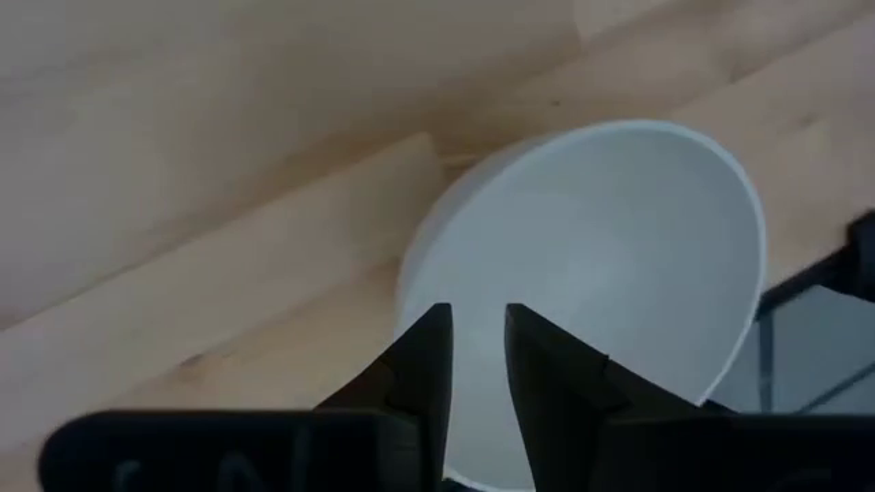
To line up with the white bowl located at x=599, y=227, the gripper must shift right.
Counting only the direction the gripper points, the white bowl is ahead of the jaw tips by 0.104 m.
